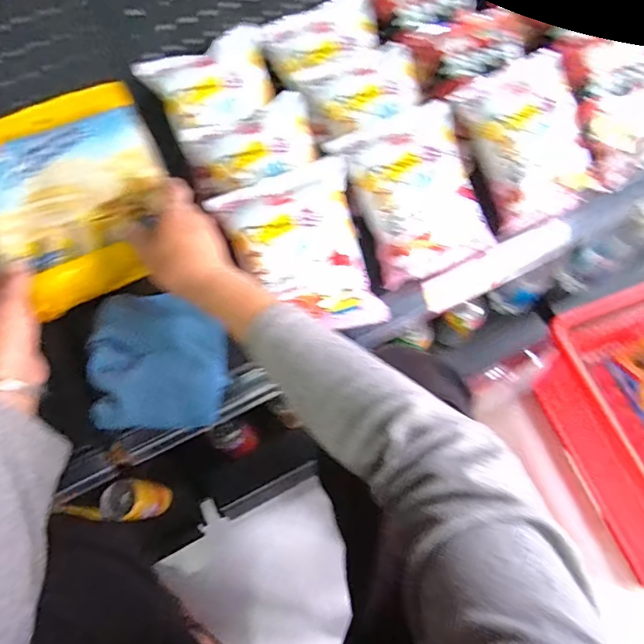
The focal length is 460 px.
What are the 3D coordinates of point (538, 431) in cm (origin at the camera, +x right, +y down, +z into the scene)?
(40.2, 20.4, 85.6)

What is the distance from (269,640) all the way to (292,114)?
2.548 feet

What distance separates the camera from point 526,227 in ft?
1.77

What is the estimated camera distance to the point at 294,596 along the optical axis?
0.74m

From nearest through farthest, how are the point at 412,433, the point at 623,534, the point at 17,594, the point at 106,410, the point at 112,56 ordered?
the point at 412,433, the point at 17,594, the point at 106,410, the point at 112,56, the point at 623,534

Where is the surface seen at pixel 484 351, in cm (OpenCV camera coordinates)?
(30.1, 5.5, 85.2)

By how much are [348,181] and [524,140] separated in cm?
20.1

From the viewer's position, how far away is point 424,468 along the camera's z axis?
287 millimetres

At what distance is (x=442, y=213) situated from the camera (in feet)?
1.61

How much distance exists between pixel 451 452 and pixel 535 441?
66.8 cm

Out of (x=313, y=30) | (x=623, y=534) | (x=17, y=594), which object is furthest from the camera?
(x=623, y=534)

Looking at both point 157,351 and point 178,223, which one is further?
point 157,351

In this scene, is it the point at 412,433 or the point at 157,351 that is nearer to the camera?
the point at 412,433

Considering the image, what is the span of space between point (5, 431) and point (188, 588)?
0.54 metres

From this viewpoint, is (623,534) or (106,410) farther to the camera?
(623,534)

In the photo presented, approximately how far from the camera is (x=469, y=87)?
1.682ft

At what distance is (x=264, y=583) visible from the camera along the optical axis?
762 mm

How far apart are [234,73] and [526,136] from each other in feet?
1.10

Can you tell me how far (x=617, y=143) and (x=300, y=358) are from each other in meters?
0.48

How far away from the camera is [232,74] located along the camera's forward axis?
1.716 ft

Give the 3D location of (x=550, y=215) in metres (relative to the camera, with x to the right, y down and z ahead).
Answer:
(0.269, -0.125, 0.541)

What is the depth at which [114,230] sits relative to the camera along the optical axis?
475 millimetres

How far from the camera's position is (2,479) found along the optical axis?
0.36m
